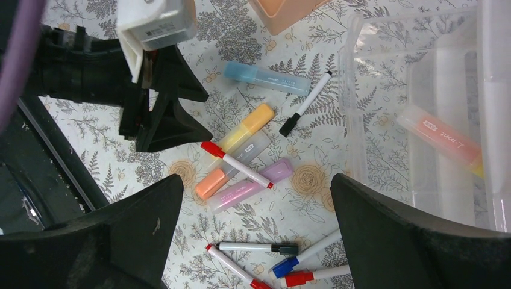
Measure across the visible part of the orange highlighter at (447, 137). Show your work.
Actual span ≈ 2.3 cm
Edge pixels: (439, 150), (453, 128)
Span in the image = √((453 − 439)² + (150 − 128)²) = 26 px
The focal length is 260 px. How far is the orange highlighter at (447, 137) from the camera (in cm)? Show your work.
Distance from the camera = focal length × actual span / span in the image = 260 × 2.3 / 26 = 23.0 cm
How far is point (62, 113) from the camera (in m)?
0.401
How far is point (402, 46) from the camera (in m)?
0.340
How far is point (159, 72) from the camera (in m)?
0.219
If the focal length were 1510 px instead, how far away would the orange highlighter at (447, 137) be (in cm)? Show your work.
Distance from the camera = focal length × actual span / span in the image = 1510 × 2.3 / 26 = 133.6 cm
